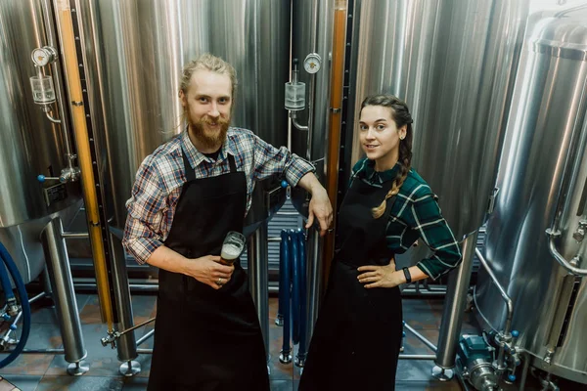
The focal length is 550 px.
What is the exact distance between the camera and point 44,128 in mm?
2305

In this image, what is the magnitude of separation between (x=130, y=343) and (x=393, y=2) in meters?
2.03

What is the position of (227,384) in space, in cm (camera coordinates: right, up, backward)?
(-25, -71, -208)

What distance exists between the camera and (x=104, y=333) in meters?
3.22

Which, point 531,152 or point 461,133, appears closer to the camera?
point 461,133

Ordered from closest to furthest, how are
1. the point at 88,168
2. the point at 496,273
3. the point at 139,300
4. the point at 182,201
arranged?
the point at 182,201 → the point at 88,168 → the point at 496,273 → the point at 139,300

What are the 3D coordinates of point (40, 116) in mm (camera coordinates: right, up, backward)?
(-1046, 326, -2273)

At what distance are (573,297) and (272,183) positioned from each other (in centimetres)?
140

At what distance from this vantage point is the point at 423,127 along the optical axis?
2000 mm

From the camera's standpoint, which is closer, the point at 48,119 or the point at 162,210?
the point at 162,210

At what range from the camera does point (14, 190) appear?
2.28 m

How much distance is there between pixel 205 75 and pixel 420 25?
2.41 ft

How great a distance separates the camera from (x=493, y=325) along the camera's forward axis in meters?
2.81

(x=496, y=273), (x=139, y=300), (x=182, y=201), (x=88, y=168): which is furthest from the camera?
(x=139, y=300)

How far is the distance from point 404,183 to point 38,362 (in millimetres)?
2310

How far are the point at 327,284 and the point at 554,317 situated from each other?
109cm

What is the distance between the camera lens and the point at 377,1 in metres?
1.82

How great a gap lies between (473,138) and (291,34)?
0.83 meters

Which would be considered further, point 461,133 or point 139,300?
point 139,300

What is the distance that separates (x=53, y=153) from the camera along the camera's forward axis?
2373mm

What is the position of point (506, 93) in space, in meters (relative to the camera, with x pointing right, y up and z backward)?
(0.81, 0.39, -2.09)

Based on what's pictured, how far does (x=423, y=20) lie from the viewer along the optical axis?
183 cm

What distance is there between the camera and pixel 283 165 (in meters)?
2.07
